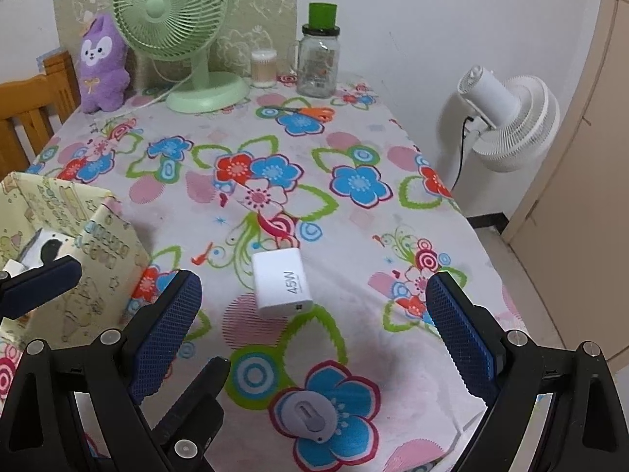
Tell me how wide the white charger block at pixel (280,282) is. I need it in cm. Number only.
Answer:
4.5
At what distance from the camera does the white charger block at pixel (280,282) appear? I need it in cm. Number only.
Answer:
24.2
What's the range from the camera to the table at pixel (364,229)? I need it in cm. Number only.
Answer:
32.6
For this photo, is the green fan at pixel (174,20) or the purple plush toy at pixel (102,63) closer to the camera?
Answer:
green fan
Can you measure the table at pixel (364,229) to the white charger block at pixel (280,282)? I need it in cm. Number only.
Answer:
12.3
